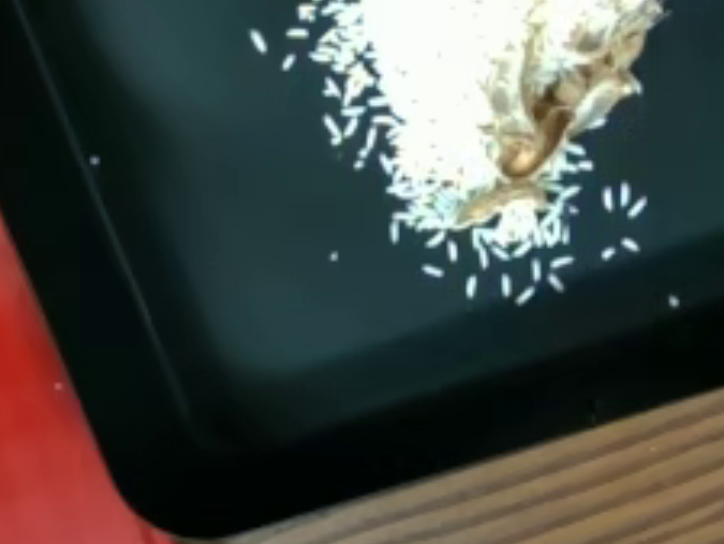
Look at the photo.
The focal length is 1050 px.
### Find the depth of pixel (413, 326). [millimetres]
302 millimetres.

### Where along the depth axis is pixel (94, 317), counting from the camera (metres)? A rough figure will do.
0.29 metres.

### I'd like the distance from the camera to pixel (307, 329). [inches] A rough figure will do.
12 inches.

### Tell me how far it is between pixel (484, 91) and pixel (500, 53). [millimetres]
11 millimetres.

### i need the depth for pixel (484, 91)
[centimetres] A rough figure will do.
28 centimetres.

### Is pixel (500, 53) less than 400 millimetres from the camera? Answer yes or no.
Yes.

